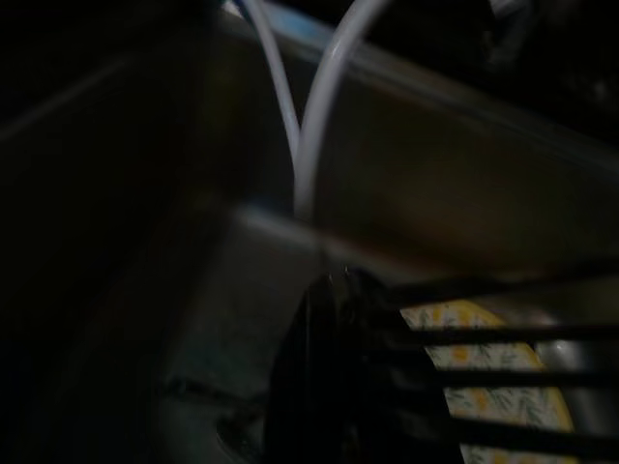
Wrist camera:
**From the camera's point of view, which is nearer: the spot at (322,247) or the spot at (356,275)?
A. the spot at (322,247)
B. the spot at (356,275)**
B. the spot at (356,275)

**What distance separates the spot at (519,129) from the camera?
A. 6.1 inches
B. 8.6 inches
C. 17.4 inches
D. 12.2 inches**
D. 12.2 inches

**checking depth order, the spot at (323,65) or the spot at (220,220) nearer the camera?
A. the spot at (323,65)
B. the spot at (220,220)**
A. the spot at (323,65)

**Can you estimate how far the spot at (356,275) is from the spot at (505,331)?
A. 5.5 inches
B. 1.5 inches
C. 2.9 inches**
B. 1.5 inches

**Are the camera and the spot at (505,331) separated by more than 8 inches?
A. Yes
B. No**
B. No

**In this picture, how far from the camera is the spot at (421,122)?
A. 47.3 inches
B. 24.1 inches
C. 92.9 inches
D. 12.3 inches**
D. 12.3 inches

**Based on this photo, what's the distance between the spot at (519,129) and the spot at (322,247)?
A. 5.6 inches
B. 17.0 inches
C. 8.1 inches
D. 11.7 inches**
C. 8.1 inches

